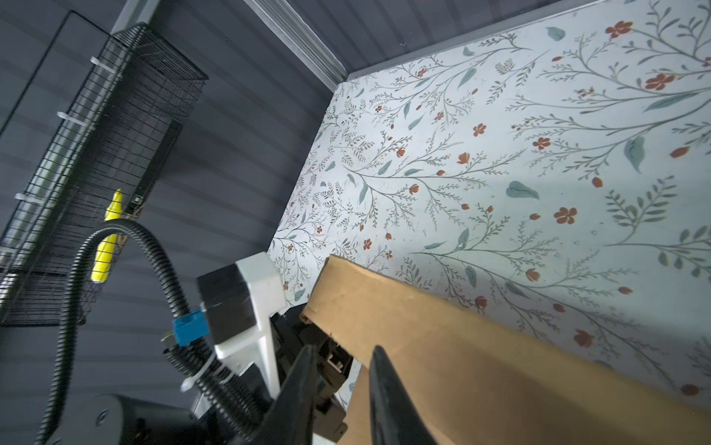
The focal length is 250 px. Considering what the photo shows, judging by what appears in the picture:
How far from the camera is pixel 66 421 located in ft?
0.473

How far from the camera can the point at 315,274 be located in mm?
453

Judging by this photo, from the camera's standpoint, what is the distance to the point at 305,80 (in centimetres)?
62.2

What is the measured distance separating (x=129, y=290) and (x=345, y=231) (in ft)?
1.411

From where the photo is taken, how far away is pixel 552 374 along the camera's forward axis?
95 millimetres

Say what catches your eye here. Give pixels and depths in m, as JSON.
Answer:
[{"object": "cardboard", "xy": [461, 366], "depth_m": 0.112}]

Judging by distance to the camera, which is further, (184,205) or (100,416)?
(184,205)

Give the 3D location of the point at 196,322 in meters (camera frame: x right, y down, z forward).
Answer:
(-0.084, 0.057, 0.143)

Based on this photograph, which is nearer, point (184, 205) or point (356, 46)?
point (184, 205)

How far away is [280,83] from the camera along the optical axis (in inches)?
23.03

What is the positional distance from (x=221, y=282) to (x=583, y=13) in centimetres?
44.9

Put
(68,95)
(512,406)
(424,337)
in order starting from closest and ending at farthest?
(512,406) < (424,337) < (68,95)

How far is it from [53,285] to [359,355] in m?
0.538

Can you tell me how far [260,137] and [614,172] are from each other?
57.6 cm

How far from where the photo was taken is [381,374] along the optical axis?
77 mm

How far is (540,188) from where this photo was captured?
0.256m

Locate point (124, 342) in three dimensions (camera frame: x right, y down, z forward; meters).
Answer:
(-0.430, 0.233, 0.494)

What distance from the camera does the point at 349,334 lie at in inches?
6.15
